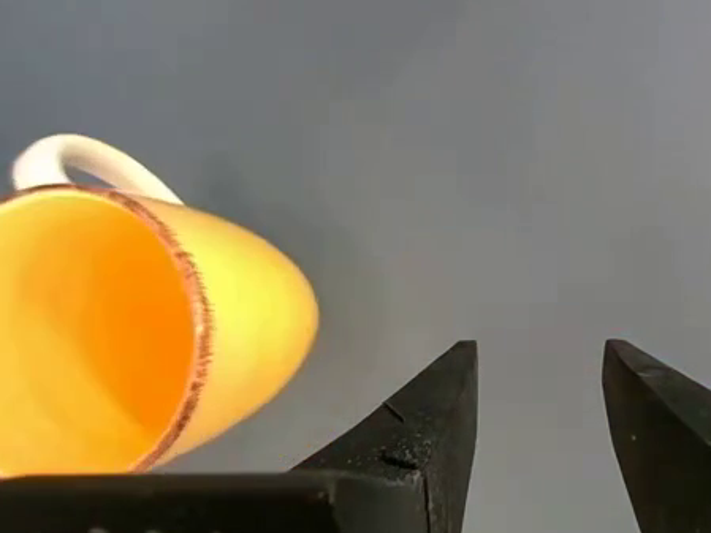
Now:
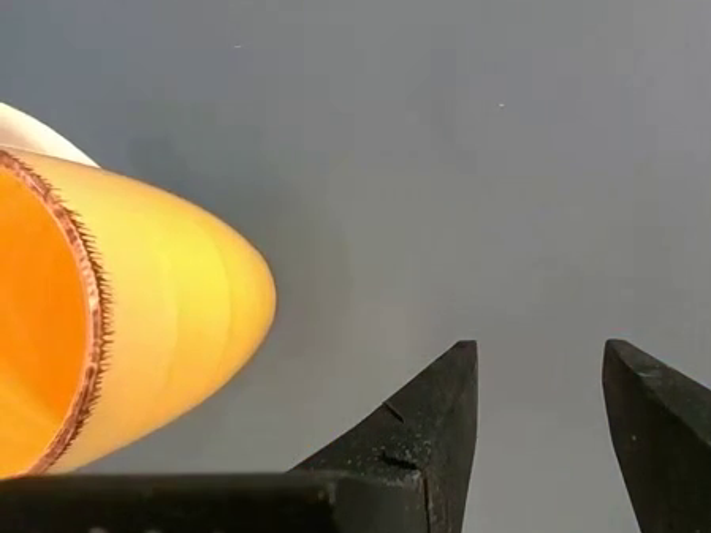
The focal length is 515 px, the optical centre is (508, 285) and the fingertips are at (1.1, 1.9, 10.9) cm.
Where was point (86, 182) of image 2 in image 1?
[190, 224]
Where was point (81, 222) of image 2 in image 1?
[194, 261]
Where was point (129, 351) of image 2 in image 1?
[222, 369]
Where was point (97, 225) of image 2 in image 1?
[202, 263]
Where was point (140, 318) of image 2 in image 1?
[231, 341]
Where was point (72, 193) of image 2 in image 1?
[185, 237]
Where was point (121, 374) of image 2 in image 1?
[214, 387]
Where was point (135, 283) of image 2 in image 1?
[229, 312]
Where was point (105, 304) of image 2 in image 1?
[209, 330]
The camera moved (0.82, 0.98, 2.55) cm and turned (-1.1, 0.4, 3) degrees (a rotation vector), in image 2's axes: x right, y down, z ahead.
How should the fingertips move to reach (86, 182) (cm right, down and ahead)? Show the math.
Same point in image 1: (190, 224)
Lens distortion: small
With the camera's turn undone = (190, 224) rotated by (1.1, -0.4, -3) degrees = (181, 231)
Parallax in x = 181 − 86 = 95 px
Pixels from centre = 181 − 508 = -327 px
Depth = (focal length × move right − pixels from centre × move ahead) / parallax = (515 × 0.82 − (-327) × 2.55) / 95 = (422.3 − (-833.85)) / 95 = 1256.15 / 95 = 13.2 cm
Right of the camera ≈ -11.0 cm
Down from the camera ≈ -2.7 cm
Offset = (right, down, depth) − fingertips = (-11.0, -2.7, 13.2) − (1.1, 1.9, 10.9) = (-12.1, -4.6, 2.3) cm
If I closed now, would that point be between the fingertips? no
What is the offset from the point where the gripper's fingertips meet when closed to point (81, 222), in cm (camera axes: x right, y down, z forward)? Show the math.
Same point in image 1: (194, 261)
Lens distortion: small
With the camera's turn undone = (194, 261) rotated by (1.1, -0.4, -3) degrees = (188, 268)
Parallax in x = 188 − 81 = 107 px
Pixels from centre = 188 − 508 = -320 px
Depth = (focal length × move right − pixels from centre × move ahead) / parallax = (515 × 0.82 − (-320) × 2.55) / 107 = (422.3 − (-816)) / 107 = 1238.3 / 107 = 11.6 cm
Right of the camera ≈ -9.8 cm
Down from the camera ≈ -1.5 cm
Offset = (right, down, depth) − fingertips = (-9.8, -1.5, 11.6) − (1.1, 1.9, 10.9) = (-10.9, -3.4, 0.7) cm
If I closed now, would that point be between the fingertips? no
